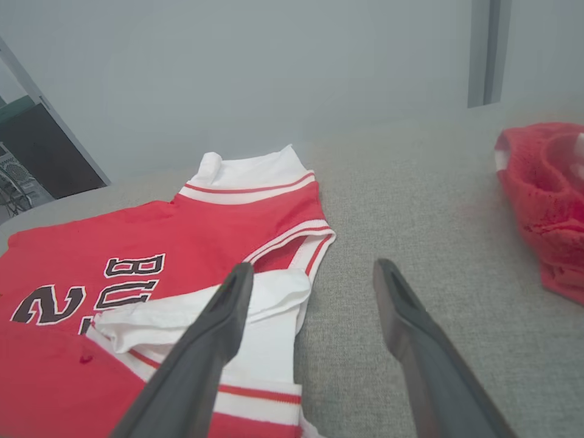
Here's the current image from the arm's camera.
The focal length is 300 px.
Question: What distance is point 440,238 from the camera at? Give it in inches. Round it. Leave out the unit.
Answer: 8

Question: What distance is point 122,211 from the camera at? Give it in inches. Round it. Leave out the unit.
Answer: 14

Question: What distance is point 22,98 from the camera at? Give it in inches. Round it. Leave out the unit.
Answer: 42

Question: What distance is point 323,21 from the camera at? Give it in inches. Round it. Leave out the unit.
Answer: 21

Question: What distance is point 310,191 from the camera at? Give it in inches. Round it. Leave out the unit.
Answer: 10

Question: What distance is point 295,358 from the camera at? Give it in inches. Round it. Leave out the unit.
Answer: 7

